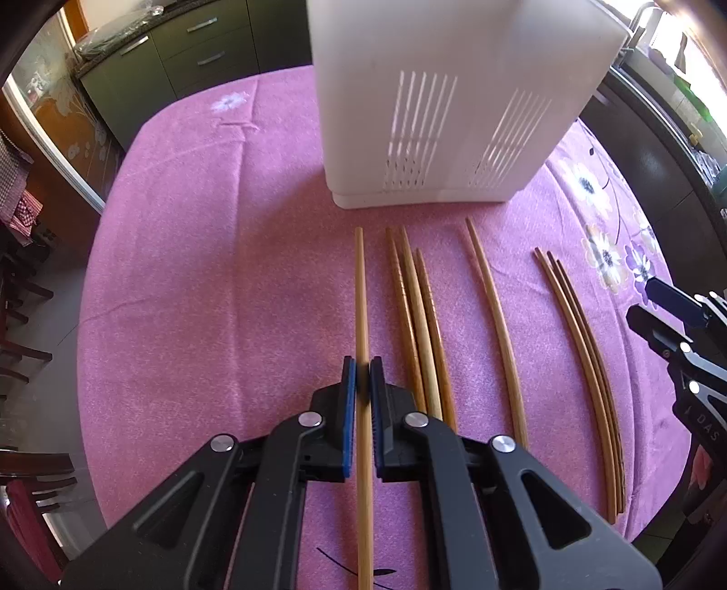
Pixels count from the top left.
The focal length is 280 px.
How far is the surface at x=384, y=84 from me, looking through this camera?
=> 8.3 centimeters
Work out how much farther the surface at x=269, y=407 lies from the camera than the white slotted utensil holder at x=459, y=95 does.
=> 4.1 centimeters
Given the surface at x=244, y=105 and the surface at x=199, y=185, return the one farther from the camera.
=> the surface at x=244, y=105
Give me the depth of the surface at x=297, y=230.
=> 16.3 centimeters
